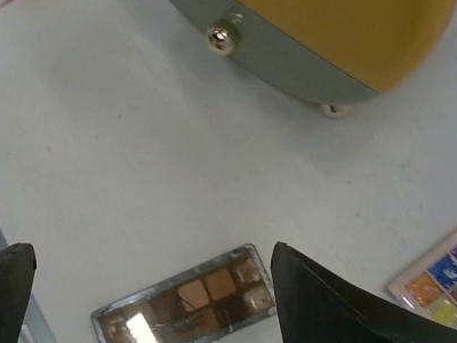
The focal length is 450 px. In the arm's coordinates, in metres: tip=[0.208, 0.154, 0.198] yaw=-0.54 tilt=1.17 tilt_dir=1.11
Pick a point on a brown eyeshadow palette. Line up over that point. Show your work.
Brown eyeshadow palette: at (221, 295)
Going straight down, the gripper lands at: (207, 294)
Gap right in the image ≈ 0.010 m
Gap up in the image ≈ 0.000 m
Image right, in the arm's axes = (cos(yaw), sin(yaw)) = (cos(-0.54), sin(-0.54)) = (0.858, -0.514)
Image up, in the arm's axes = (-sin(yaw), cos(yaw)) = (0.514, 0.858)
Move = gap right * image right + gap up * image up = 0.010 * (0.858, -0.514) + 0.000 * (0.514, 0.858) = (0.009, -0.005) m
Target = tip + move = (0.208, 0.154) + (0.009, -0.005) = (0.217, 0.149) m
Distance to move = sqrt(0.009^2 + (-0.005)^2) = 0.010 m
Lined up to begin with (within 0.02 m)? 0.010 < 0.02, so yes
